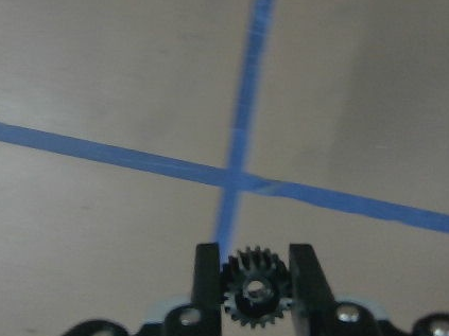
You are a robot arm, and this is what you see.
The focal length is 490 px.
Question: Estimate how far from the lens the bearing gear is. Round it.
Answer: around 14 cm

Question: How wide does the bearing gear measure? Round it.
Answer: around 2 cm

